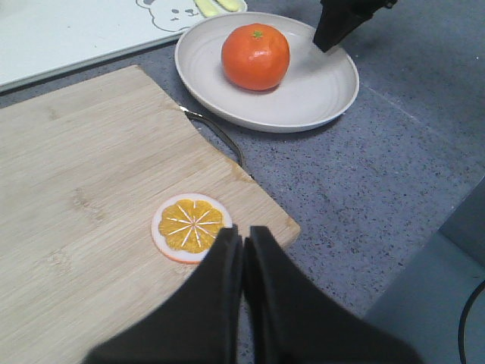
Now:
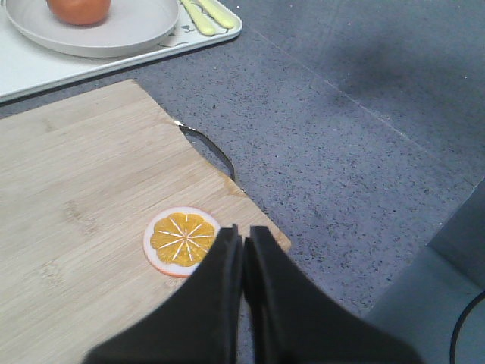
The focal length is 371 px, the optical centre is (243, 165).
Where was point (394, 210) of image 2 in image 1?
[405, 194]
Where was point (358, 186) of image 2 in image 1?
[368, 171]
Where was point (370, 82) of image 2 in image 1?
[379, 64]
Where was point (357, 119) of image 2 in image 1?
[366, 102]
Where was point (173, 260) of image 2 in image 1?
[182, 247]
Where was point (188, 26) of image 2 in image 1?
[191, 10]
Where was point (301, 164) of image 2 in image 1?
[310, 149]
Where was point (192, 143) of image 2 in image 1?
[199, 129]
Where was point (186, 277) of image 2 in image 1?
[194, 264]
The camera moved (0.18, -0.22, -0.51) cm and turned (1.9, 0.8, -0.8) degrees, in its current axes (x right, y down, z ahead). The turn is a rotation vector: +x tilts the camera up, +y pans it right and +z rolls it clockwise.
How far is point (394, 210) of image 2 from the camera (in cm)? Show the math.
Same point in image 1: (405, 194)
Lens distortion: small
Corrected for the turn = (405, 194) rotated by (-1.9, -0.8, 0.8) degrees = (399, 208)
Parallax in x = 399 − 394 = 5 px, too small to triangulate
Depth by eye ≈ 35.0 cm
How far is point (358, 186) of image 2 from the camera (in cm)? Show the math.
Same point in image 1: (368, 171)
Lens distortion: small
Corrected for the turn = (368, 171) rotated by (-1.9, -0.8, 0.8) degrees = (362, 185)
Parallax in x = 362 − 358 = 4 px, too small to triangulate
Depth by eye ≈ 36.2 cm
